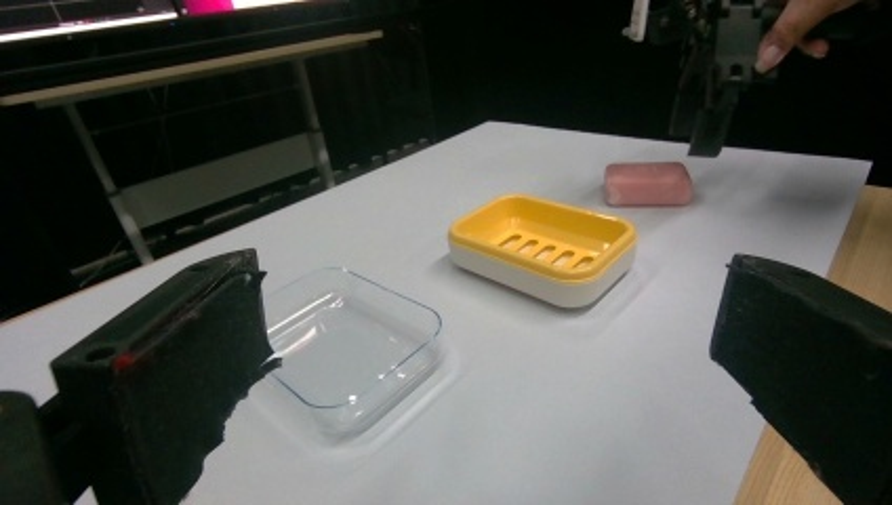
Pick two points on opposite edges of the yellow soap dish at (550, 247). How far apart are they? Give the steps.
Real span ≈ 13.8 cm
Opposite edges: (452, 228), (628, 271)
Span in the image = √((628 − 452)² + (271 − 228)²) = 181 px
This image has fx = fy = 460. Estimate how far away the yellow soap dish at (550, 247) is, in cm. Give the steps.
Depth = focal length × real span / span in the image = 460 × 13.8 / 181 = 35.1 cm
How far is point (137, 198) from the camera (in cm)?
164.3
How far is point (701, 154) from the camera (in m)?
0.388
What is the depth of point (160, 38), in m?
1.657
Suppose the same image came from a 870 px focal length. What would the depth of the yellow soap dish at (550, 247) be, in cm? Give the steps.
Depth = focal length × real span / span in the image = 870 × 13.8 / 181 = 66.3 cm
